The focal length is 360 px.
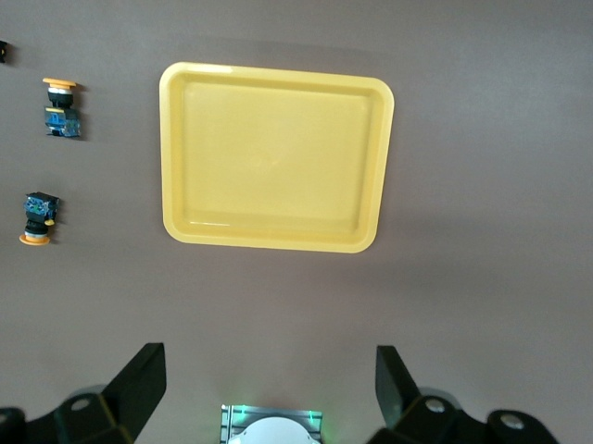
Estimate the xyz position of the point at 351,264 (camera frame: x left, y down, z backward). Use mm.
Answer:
(-89, 69, -610)

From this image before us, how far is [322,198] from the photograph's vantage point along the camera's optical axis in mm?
578

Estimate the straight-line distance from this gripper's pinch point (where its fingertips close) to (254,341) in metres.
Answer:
0.514

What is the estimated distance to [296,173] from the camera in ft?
1.854

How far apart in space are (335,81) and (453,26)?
0.188 metres

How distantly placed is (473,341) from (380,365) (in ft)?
2.028

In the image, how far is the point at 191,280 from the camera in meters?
0.612

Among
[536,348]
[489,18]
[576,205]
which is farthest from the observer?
[536,348]

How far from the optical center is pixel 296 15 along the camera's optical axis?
50.2 cm

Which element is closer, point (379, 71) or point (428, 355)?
point (379, 71)

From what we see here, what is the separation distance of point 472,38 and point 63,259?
2.393ft

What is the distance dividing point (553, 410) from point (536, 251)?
35.2 centimetres

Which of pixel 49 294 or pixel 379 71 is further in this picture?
pixel 49 294

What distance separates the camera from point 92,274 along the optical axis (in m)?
0.605

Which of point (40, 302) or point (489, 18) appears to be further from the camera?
point (40, 302)

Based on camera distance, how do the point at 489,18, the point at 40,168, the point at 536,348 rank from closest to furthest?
the point at 489,18 < the point at 40,168 < the point at 536,348

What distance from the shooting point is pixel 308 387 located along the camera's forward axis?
2.229 feet

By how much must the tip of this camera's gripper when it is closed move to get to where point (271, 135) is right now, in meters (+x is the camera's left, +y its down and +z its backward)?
(0.030, -0.194, -0.384)

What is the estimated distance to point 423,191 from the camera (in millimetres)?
577

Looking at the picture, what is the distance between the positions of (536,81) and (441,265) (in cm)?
31.8

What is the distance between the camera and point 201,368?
66.2cm

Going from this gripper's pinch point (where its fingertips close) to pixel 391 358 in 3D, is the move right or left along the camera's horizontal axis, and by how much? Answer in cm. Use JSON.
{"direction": "right", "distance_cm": 4.5}

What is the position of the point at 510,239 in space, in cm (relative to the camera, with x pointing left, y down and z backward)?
(-35.8, 2.7, -60.4)

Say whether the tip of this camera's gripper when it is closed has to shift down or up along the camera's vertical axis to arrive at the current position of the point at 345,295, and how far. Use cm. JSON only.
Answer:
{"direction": "down", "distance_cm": 6.6}

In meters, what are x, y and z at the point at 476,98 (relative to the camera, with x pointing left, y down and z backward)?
(-0.269, -0.190, -0.539)

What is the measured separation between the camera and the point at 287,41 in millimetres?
511

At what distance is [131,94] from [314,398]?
0.618 metres
